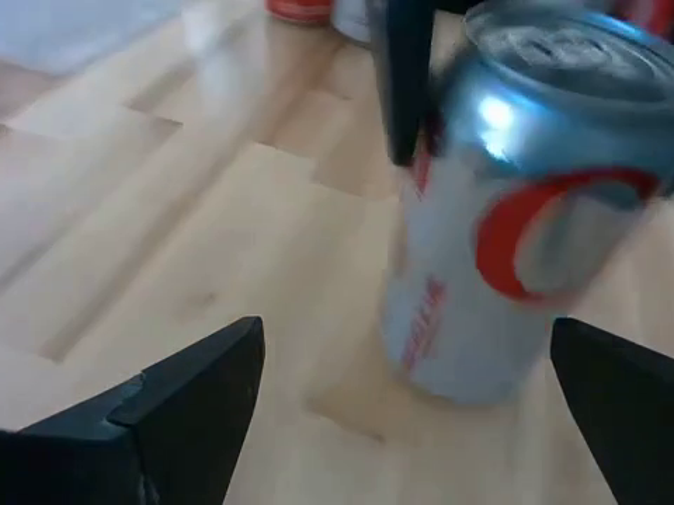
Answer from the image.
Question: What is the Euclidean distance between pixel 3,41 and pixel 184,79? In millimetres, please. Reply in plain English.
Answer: Measured in 3D, the distance from pixel 3,41 to pixel 184,79 is 130 millimetres.

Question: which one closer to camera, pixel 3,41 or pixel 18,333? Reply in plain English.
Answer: Out of pixel 3,41 and pixel 18,333, closest to the camera is pixel 18,333.

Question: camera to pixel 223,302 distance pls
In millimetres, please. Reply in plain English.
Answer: The depth of pixel 223,302 is 196 millimetres.

